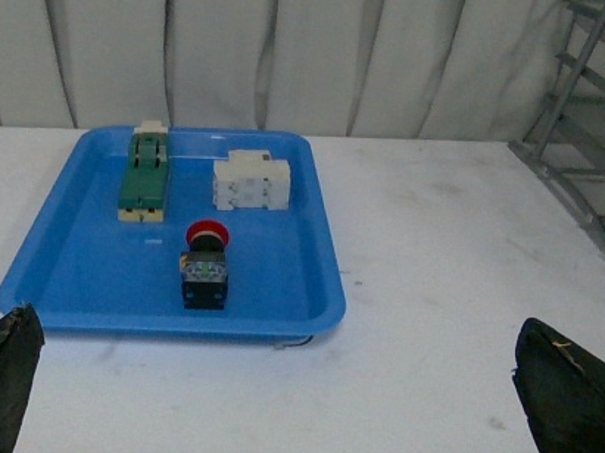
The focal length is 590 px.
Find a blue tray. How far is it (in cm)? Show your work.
Pixel: (93, 272)
Opposite edges: (33, 225), (330, 238)
Size in pixels = √((330 − 33)² + (238 − 225)²) = 297 px
True size ≈ 26.2 cm
Distance = focal length × true size / size in pixels = 590 × 26.2 / 297 = 52.0 cm
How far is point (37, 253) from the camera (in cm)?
49.0
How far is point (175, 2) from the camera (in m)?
0.650
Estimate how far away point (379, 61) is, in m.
0.677
